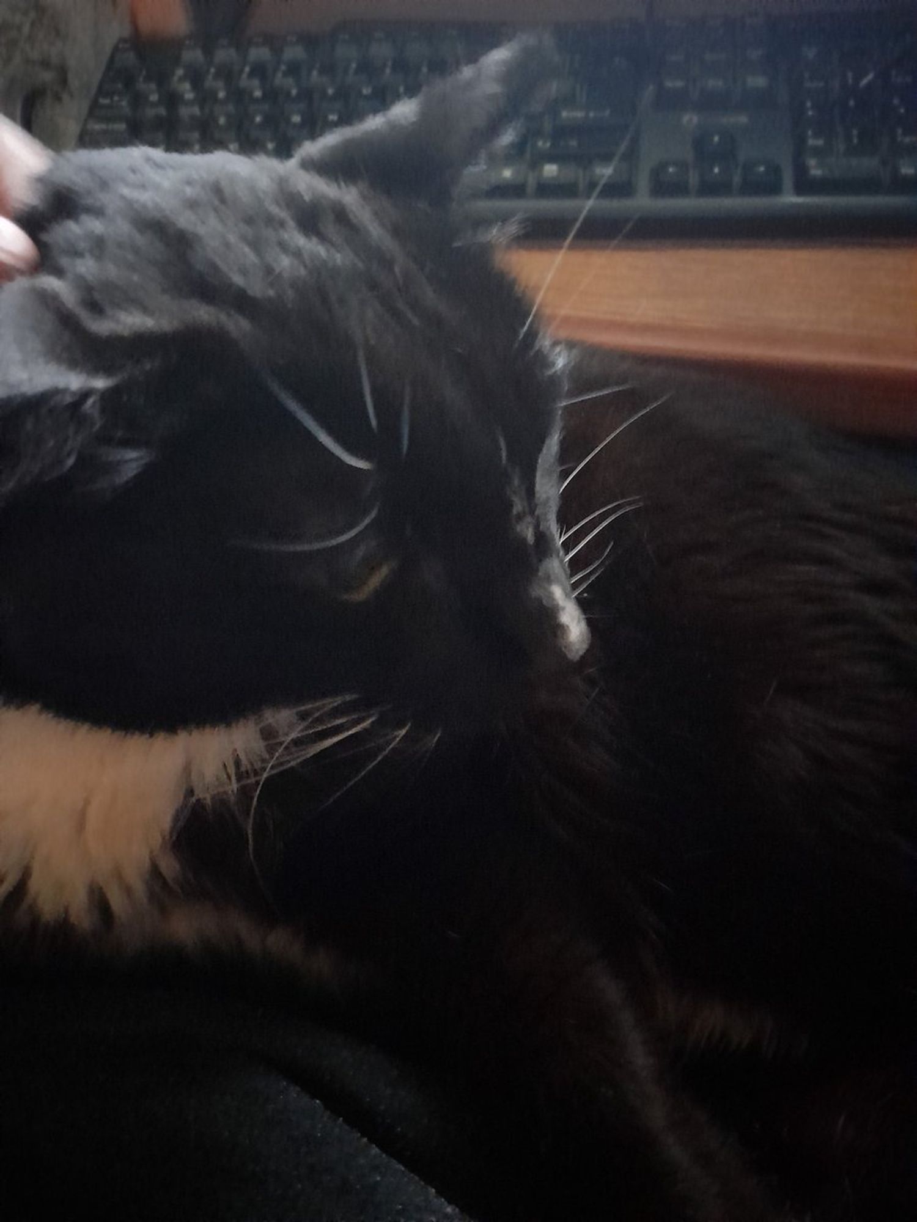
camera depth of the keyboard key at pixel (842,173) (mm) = 712
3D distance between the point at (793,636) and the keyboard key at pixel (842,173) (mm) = 216
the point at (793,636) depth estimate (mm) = 657
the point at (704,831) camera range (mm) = 650
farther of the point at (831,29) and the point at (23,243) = point at (831,29)
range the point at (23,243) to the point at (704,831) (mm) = 348
